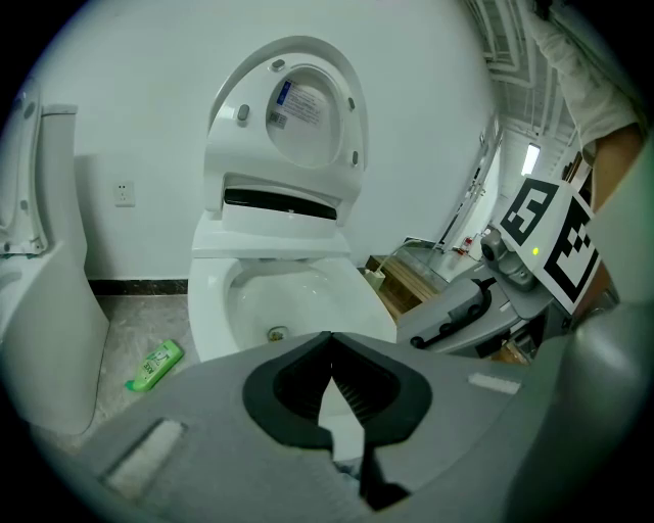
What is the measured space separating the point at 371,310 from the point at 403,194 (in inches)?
33.28

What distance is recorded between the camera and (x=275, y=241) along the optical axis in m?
0.34

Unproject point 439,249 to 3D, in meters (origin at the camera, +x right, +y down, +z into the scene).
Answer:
(1.624, -0.128, 1.972)

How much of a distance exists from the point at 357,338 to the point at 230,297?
0.33 meters

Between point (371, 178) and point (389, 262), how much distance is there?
622 millimetres

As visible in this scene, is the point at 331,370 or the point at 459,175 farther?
the point at 459,175

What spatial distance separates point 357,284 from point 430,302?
254mm

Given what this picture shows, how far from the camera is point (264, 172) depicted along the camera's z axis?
11.03 inches

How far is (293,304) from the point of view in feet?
1.47

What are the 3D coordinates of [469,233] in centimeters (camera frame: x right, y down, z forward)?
(295.2, -52.8, 255.6)

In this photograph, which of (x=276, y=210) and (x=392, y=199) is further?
(x=392, y=199)

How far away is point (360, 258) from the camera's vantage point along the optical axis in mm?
1056

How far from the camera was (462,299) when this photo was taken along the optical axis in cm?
10.5

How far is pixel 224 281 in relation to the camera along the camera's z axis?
0.785ft

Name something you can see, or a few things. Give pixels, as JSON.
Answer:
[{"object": "green bottle", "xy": [155, 367]}]

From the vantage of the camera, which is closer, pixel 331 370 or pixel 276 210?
pixel 331 370

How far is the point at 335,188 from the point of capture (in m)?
0.39

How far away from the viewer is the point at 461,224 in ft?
5.33
